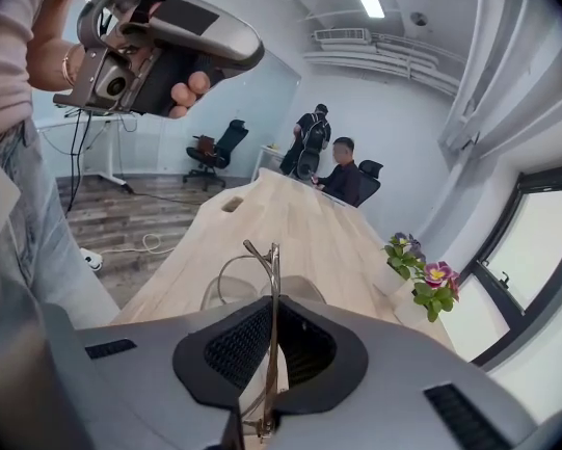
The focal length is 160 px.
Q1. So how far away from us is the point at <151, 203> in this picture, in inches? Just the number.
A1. 51.3

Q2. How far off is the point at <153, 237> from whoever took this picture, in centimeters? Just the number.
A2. 101.2

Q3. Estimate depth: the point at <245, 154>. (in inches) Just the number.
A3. 109.4

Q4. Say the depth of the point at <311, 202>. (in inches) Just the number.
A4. 29.1

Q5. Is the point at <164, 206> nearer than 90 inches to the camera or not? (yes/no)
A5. Yes.

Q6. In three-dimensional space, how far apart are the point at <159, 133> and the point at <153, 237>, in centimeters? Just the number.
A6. 156.0

